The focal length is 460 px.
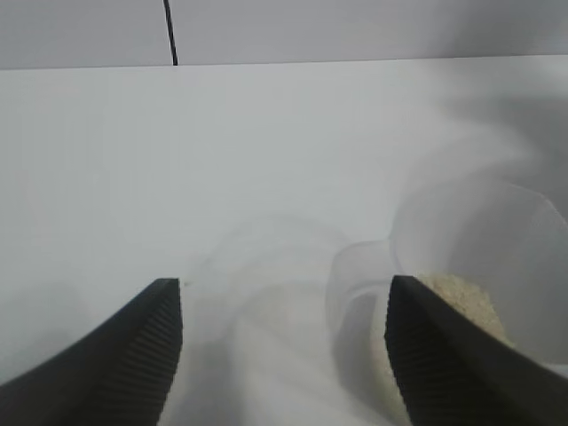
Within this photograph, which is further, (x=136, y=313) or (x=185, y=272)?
(x=185, y=272)

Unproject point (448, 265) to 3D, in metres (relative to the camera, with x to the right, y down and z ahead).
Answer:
(0.077, 0.031, 0.222)

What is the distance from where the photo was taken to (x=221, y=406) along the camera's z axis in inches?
6.88

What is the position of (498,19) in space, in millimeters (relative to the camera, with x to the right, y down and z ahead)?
(181, -158, 402)

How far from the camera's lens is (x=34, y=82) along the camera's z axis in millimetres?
358

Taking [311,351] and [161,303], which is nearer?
[161,303]

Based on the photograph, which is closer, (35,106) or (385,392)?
(385,392)

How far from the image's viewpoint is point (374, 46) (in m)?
0.402

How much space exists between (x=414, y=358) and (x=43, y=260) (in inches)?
7.61

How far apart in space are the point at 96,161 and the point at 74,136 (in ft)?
0.115

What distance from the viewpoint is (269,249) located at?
23.3 cm

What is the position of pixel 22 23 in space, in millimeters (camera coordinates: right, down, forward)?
(-201, -134, 349)

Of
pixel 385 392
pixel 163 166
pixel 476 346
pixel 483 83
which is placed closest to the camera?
pixel 476 346

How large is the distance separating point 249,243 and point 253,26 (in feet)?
0.694

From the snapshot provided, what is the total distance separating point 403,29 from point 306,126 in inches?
5.84

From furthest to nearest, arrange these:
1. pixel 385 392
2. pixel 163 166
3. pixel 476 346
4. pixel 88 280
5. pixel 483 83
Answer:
pixel 483 83 → pixel 163 166 → pixel 88 280 → pixel 385 392 → pixel 476 346

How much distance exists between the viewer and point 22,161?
0.284m

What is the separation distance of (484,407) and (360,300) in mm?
140

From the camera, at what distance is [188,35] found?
368 millimetres

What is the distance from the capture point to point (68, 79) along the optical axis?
36.2cm

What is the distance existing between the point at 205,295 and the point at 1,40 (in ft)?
0.938

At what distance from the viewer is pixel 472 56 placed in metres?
0.422

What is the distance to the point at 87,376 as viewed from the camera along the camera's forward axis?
7.5 cm
